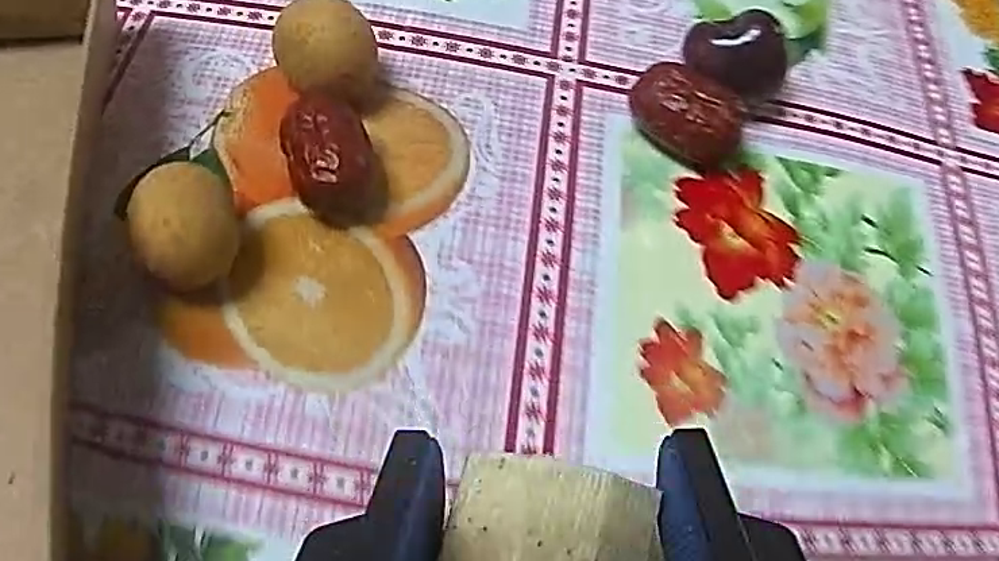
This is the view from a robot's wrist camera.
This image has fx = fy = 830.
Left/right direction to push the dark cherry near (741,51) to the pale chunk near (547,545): left.
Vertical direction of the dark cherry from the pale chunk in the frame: up
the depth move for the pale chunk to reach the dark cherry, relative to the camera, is farther
